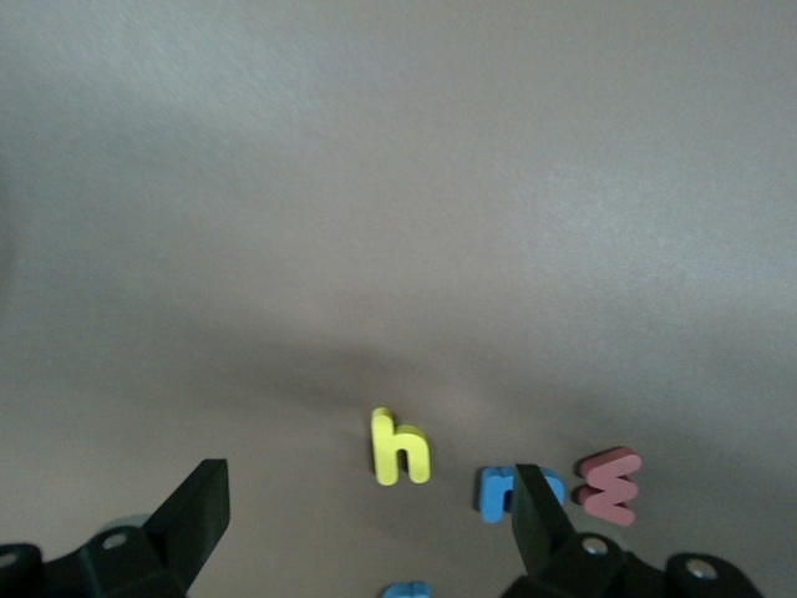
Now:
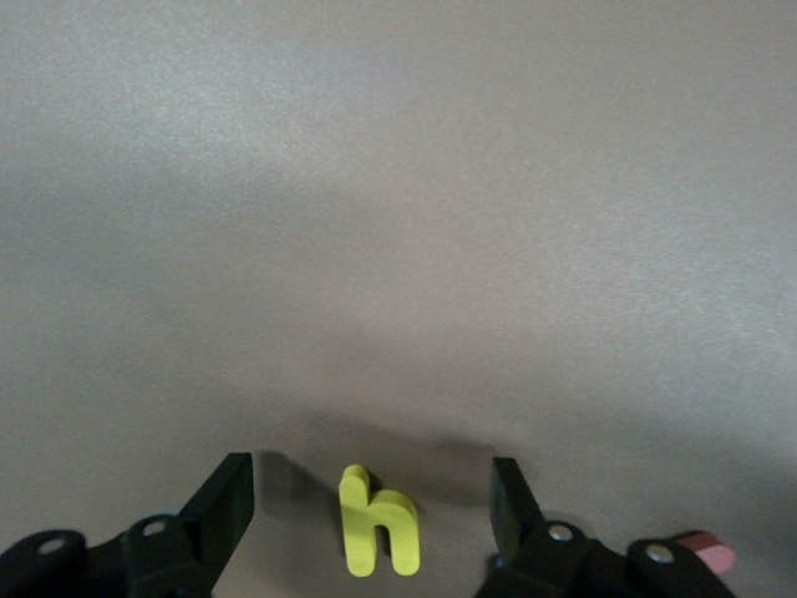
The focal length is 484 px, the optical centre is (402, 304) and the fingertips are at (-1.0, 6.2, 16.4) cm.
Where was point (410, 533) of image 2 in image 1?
[423, 454]
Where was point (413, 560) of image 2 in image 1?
[425, 472]
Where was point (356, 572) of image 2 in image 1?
[383, 482]
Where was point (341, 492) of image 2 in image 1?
[373, 427]
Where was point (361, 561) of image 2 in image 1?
[387, 475]
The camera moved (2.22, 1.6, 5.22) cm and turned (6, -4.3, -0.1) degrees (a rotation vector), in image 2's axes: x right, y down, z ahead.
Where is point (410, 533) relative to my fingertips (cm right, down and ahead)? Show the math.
Match in image 1: (423, 454)
Lens distortion: small
Without the rotation = (423, 454) rotated by (-6, 4.3, 0.1) degrees = (461, 513)
Shift in x = 461 - 410 = 51 px
Pixels from centre = 461 - 402 = 59 px
Depth = (focal length * move right - pixels from centre * move ahead) / shift = (484 * 2.22 - 59 * 5.22) / 51 = (1074.48 - 307.98) / 51 = 766.5 / 51 = 15.0 cm
Right of the camera = (x - centre x) * depth / focal length = (410 - 402) * 15.0 / 484 = 0.2 cm
Down from the camera = (y - centre y) * depth / focal length = (533 - 304) * 15.0 / 484 = 7.1 cm
Offset = (right, down, depth) - fingertips = (0.2, 7.1, 15.0) - (-1.0, 6.2, 16.4) = (1.2, 0.9, -1.4) cm
Between the fingers? yes
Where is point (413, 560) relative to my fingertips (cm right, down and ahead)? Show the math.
Match in image 1: (425, 472)
Lens distortion: small
Without the rotation = (425, 472) rotated by (-6, 4.3, 0.1) degrees = (463, 533)
Shift in x = 463 - 413 = 50 px
Pixels from centre = 463 - 402 = 61 px
Depth = (focal length * move right - pixels from centre * move ahead) / shift = (484 * 2.22 - 61 * 5.22) / 50 = (1074.48 - 318.42) / 50 = 756.06 / 50 = 15.1 cm
Right of the camera = (x - centre x) * depth / focal length = (413 - 402) * 15.1 / 484 = 0.3 cm
Down from the camera = (y - centre y) * depth / focal length = (560 - 304) * 15.1 / 484 = 8.0 cm
Offset = (right, down, depth) - fingertips = (0.3, 8.0, 15.1) - (-1.0, 6.2, 16.4) = (1.3, 1.8, -1.3) cm
Between the fingers? maybe
